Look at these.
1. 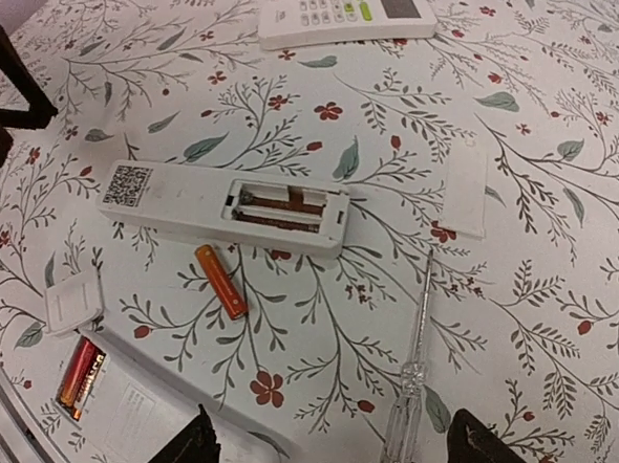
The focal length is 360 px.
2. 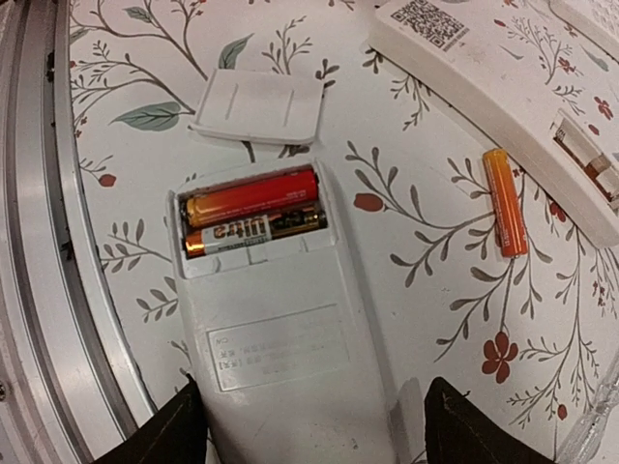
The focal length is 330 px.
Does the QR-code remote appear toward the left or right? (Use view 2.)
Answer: right
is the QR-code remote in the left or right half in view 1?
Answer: left
